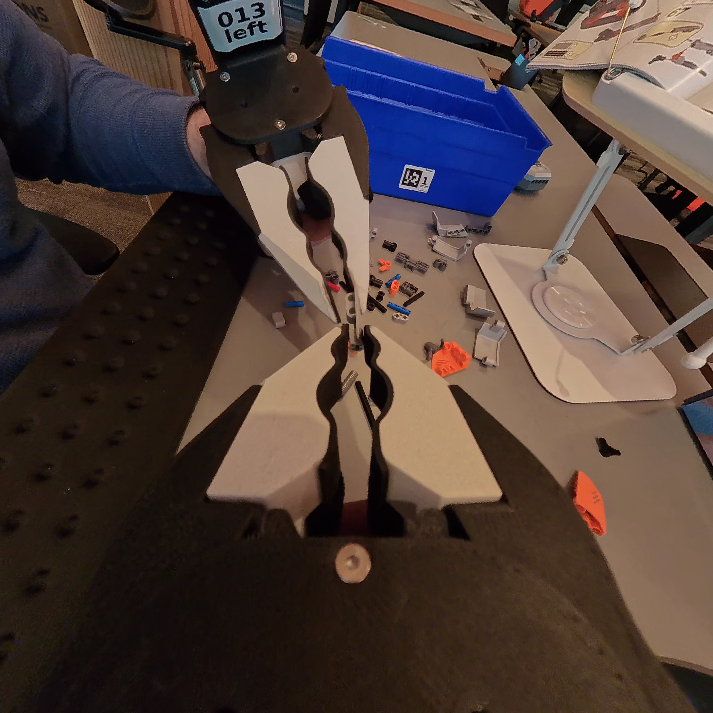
the spot at column 684, row 554 range from camera: 22 cm.
distance from camera to the spot at column 699, row 334: 38 cm.
the spot at column 578, row 488 depth value: 22 cm.
